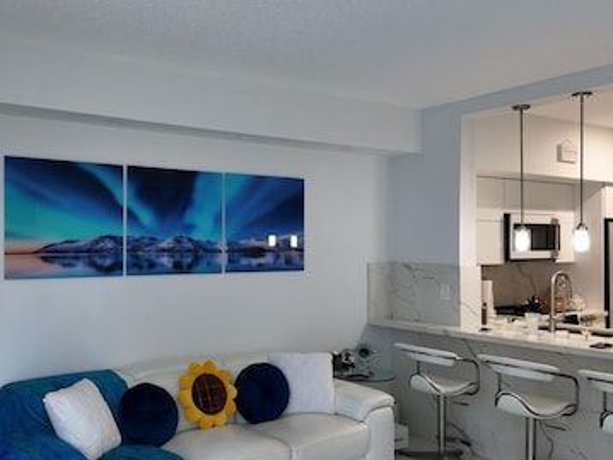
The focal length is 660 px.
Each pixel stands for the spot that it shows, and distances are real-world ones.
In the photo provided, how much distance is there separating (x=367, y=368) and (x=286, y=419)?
1.18 m

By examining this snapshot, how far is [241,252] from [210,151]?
75cm

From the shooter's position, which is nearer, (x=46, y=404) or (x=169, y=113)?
(x=46, y=404)

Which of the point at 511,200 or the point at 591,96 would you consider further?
the point at 511,200

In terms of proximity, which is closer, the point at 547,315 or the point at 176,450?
the point at 176,450

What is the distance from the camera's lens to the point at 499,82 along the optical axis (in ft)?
15.1

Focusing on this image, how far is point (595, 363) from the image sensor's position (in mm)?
4387

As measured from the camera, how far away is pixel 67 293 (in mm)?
3932

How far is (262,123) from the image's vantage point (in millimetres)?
4515

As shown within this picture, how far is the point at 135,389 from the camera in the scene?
3.70 meters

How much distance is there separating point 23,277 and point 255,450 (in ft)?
5.45

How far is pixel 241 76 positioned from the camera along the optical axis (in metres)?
4.32

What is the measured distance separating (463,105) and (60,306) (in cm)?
325

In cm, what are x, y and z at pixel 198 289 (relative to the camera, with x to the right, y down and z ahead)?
(-75, 41, 455)

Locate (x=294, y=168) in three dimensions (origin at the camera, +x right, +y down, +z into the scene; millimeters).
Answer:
(-97, -470, 5119)

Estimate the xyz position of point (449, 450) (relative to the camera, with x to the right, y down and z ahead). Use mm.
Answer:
(1062, 1643, 4995)

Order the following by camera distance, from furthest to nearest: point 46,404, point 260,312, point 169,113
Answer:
point 260,312
point 169,113
point 46,404

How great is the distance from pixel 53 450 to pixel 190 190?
6.52ft

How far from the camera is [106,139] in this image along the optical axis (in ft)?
13.5

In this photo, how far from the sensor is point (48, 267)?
3.85 m

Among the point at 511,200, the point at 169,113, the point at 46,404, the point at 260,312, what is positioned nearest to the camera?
the point at 46,404

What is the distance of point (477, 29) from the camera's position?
3.45 meters

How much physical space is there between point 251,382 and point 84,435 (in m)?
1.27
